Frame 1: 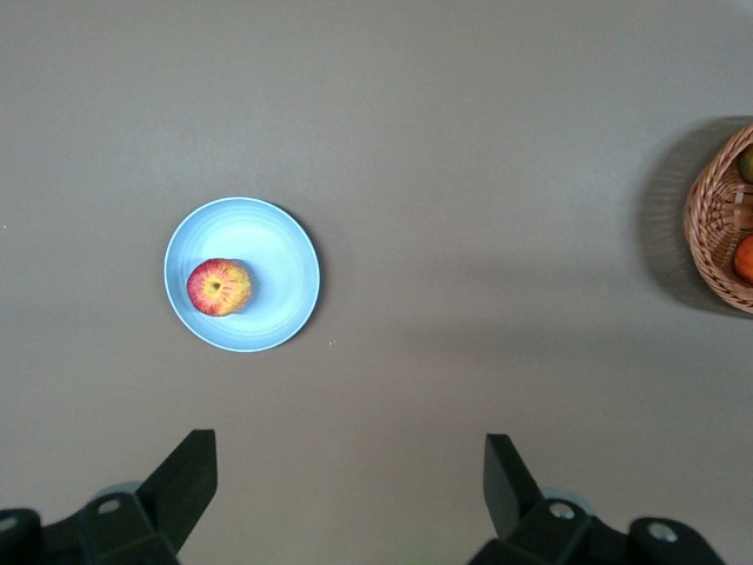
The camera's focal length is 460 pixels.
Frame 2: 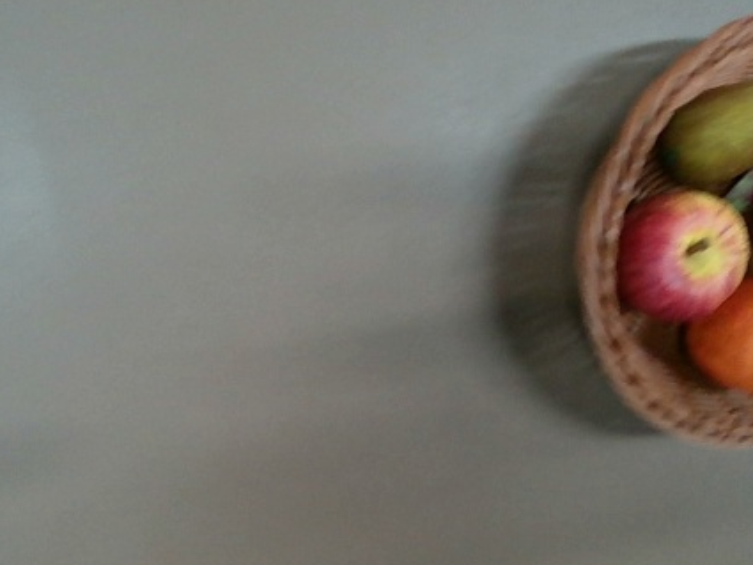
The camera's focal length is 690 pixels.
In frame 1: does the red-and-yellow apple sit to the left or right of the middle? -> Left.
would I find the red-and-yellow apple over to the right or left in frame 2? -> Right.
